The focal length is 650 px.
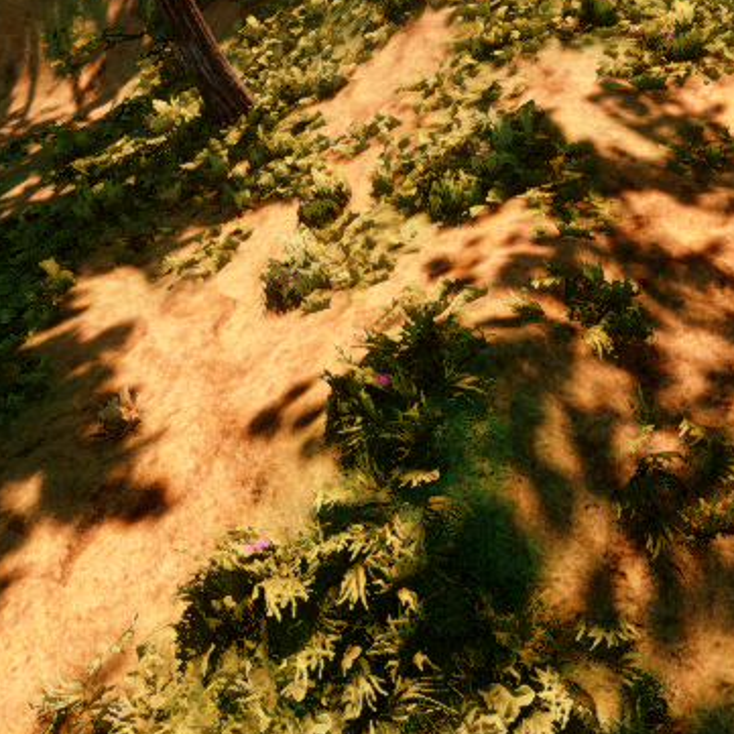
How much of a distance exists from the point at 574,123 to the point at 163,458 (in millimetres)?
4698

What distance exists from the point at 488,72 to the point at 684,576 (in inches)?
235

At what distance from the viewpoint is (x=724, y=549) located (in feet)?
11.1

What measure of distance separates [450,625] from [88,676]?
203 centimetres

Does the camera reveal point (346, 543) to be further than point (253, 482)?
No

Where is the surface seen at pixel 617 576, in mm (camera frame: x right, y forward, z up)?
(1308, 3417, -1061)

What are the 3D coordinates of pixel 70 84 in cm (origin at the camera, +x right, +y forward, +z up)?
(-566, 1284, 554)

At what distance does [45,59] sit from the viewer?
13.3m

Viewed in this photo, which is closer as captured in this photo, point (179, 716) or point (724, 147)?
point (179, 716)

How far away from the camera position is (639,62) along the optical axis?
6.57 meters

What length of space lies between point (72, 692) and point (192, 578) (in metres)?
0.73

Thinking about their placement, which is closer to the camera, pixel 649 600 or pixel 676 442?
pixel 649 600

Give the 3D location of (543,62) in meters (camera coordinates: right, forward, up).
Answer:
(2.06, 6.93, 3.56)

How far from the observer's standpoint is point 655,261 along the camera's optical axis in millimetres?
4561

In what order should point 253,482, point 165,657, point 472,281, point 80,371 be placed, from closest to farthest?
point 165,657
point 253,482
point 472,281
point 80,371

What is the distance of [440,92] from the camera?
735 centimetres

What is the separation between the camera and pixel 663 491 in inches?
139

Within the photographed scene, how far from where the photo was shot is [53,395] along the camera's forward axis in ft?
19.9

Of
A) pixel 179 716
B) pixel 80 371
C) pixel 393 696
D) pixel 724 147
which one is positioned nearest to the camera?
pixel 393 696

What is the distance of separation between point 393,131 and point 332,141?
0.89 m

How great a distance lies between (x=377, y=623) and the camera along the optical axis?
322cm

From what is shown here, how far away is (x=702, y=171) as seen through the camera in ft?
17.0

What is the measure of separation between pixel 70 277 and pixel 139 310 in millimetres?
1212
